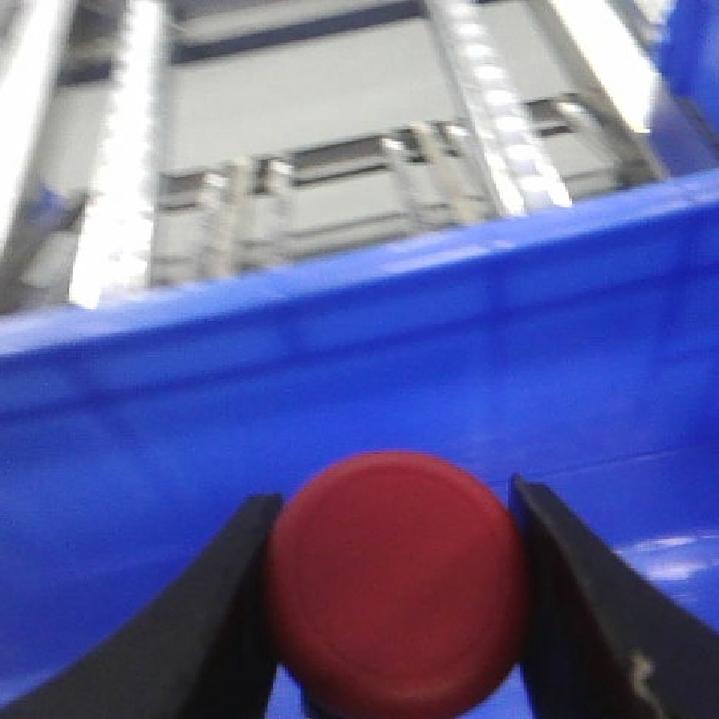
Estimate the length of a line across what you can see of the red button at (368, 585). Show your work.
Actual span ≈ 3.5 cm
Edges: (265, 585), (528, 585)
Span in pixels = 528 - 265 = 263 px
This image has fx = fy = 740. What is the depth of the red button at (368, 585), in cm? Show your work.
Distance = focal length * actual span / span in pixels = 740 * 3.5 / 263 = 9.8 cm
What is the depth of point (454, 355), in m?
0.269
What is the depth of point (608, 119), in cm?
53.7
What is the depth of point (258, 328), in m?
0.241
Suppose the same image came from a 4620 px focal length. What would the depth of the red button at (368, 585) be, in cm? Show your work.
Distance = focal length * actual span / span in pixels = 4620 * 3.5 / 263 = 61.5 cm
